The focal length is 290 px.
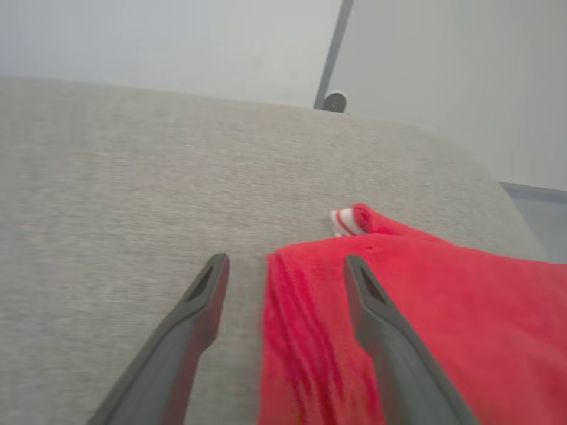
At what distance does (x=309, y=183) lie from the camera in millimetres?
237

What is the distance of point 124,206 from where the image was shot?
0.185 meters

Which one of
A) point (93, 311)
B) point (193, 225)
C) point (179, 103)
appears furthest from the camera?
point (179, 103)

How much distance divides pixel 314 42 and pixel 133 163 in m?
0.341

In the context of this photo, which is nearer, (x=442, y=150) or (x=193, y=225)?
(x=193, y=225)

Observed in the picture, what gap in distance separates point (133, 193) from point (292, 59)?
351 mm

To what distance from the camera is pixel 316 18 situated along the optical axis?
1.301ft

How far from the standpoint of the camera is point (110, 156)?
8.24 inches

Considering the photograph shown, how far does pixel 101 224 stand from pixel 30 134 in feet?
0.347

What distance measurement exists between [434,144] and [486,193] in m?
0.078

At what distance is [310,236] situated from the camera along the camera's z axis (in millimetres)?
202

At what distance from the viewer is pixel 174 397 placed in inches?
2.51

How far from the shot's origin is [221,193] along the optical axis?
21.1 centimetres

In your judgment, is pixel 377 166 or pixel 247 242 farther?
pixel 377 166

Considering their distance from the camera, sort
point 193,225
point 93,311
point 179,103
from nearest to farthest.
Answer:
point 93,311 < point 193,225 < point 179,103

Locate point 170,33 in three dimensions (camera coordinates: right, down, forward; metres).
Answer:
(-0.154, -0.245, 0.389)

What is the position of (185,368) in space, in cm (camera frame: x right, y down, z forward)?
(-2.4, 3.8, 7.0)

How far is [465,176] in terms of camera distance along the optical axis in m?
0.297

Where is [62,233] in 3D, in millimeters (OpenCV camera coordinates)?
(-127, 12, 164)

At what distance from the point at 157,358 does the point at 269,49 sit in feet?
1.474

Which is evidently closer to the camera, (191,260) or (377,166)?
(191,260)

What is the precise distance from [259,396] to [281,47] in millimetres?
437

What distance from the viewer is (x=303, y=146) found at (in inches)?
10.58
